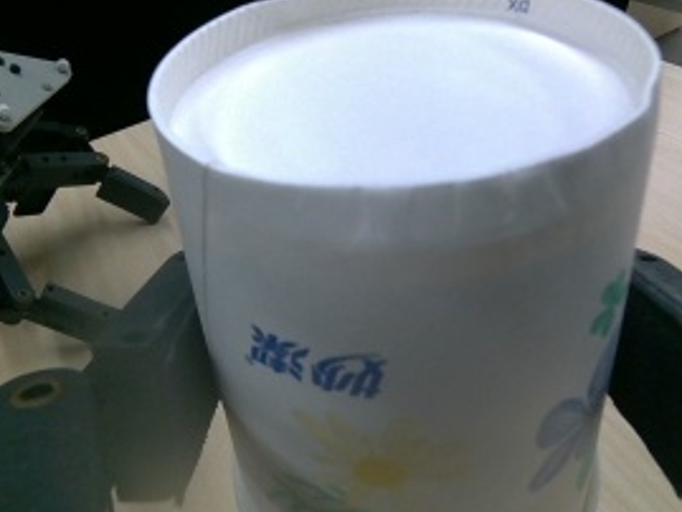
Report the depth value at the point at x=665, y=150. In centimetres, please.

The point at x=665, y=150 sits about 34.4 centimetres away.

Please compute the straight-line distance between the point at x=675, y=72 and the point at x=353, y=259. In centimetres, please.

Close to 46.7 centimetres.

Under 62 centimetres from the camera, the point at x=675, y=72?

Yep.

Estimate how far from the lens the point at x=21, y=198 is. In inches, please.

It's about 12.4 inches away.

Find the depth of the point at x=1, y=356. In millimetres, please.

The point at x=1, y=356 sits about 294 millimetres away.

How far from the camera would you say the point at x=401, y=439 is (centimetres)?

It's 6.4 centimetres away.

